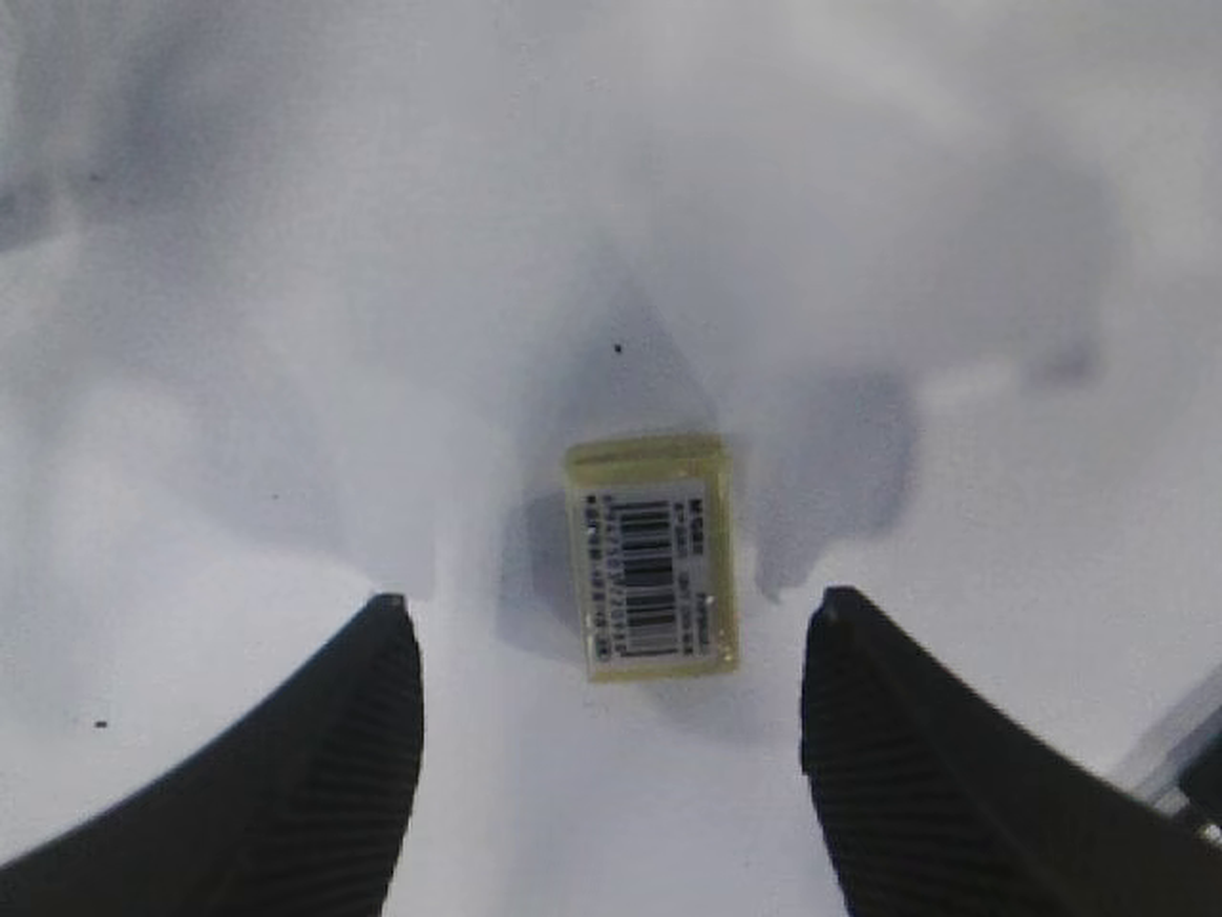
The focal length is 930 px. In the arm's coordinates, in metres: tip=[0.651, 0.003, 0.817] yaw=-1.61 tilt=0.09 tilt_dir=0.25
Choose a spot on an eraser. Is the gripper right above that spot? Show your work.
Eraser: pixel (650, 553)
Going straight down, the gripper lands at: (606, 592)
Gap right in the image ≈ 0.006 m
Gap up in the image ≈ 0.006 m
Image right, in the arm's axes = (cos(yaw), sin(yaw)) = (cos(-1.61), sin(-1.61)) = (-0.039, -0.999)
Image up, in the arm's axes = (-sin(yaw), cos(yaw)) = (0.999, -0.039)
Move = gap right * image right + gap up * image up = 0.006 * (-0.039, -0.999) + 0.006 * (0.999, -0.039) = (0.006, -0.006) m
Target = tip + move = (0.651, 0.003) + (0.006, -0.006) = (0.657, -0.003) m
Distance to move = sqrt(0.006^2 + (-0.006)^2) = 0.008 m
Lined up (within 0.02 m)? 0.008 < 0.02, so yes
